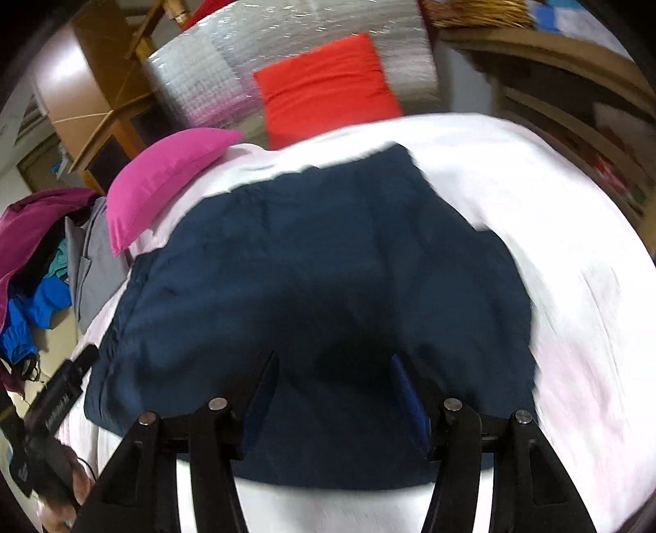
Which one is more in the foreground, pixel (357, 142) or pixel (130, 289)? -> Pixel (130, 289).
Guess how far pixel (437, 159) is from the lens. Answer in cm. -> Approx. 32.7 centimetres.
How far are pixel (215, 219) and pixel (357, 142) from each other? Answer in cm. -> Approx. 34.7 centimetres.
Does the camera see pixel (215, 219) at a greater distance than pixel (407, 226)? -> Yes.
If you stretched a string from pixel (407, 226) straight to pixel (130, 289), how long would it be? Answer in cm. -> Approx. 37.1 centimetres.
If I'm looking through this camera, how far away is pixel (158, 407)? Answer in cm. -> Approx. 13.8 centimetres.
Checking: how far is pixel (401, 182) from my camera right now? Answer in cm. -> Approx. 20.6 centimetres.
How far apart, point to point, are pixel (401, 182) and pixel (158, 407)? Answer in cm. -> Approx. 27.2 centimetres.
